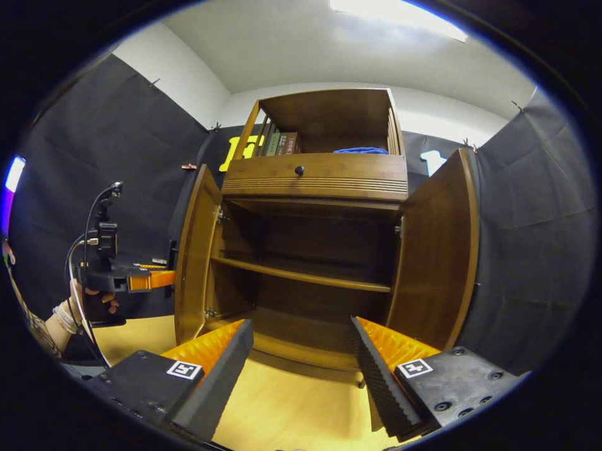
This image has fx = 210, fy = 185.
From this vantage point, how far off is the bare inner shelf at pixel [303, 276]? 51.0 cm
Depth to the brown wooden shoe cabinet at pixel [313, 178], please. 51.8 cm
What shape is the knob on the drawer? The drawer knob is round.
what is distance of point [281, 83] to the camera 175.4 cm
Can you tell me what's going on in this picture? A gripper with black and orange fingers faces an empty brown wooden cabinet with its doors open, while a second, similar gripper is held by a hand at the left.
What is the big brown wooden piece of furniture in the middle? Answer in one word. Cabinet
whats closer to the camera point [359, 168] or point [200, 106] point [359, 168]
